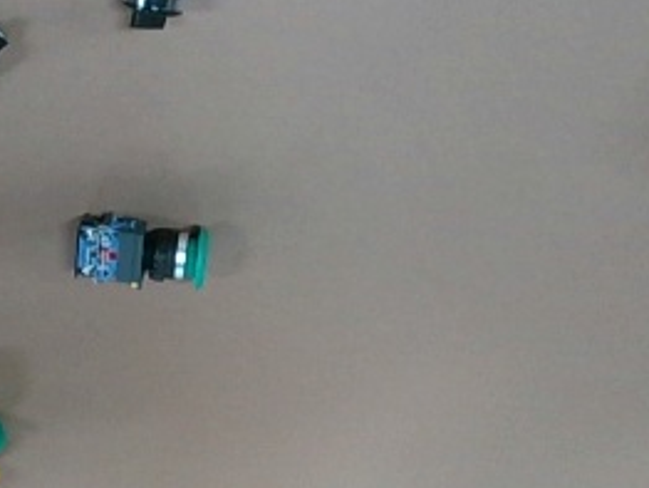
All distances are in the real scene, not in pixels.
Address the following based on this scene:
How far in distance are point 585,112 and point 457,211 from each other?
96mm

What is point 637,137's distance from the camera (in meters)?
0.603

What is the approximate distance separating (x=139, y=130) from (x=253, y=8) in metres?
0.098

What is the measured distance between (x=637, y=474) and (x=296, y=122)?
1.152 ft

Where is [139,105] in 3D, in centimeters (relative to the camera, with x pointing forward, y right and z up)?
(55.6, -10.9, 8.2)

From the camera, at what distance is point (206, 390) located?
0.630 m

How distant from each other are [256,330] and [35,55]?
0.220 meters

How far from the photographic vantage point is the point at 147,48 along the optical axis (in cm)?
54.5

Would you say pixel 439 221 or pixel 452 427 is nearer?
pixel 439 221

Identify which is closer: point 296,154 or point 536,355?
point 296,154

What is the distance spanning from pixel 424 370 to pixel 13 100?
0.314 meters

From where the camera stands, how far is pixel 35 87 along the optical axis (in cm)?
54.5

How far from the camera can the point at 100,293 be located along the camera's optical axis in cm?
59.6

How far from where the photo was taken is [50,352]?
0.607m

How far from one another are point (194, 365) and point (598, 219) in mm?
272

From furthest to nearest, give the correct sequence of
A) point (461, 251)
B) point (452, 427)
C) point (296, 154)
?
point (452, 427)
point (461, 251)
point (296, 154)

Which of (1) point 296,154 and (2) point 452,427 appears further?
(2) point 452,427

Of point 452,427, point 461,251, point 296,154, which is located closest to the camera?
point 296,154

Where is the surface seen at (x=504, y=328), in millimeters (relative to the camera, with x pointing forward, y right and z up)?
(639, 115, -54)

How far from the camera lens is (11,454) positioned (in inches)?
24.80

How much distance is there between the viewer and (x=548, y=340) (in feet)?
2.123

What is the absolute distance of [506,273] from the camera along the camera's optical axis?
62.5 cm

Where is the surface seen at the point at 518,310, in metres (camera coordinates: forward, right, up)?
(0.636, 0.123, -0.043)
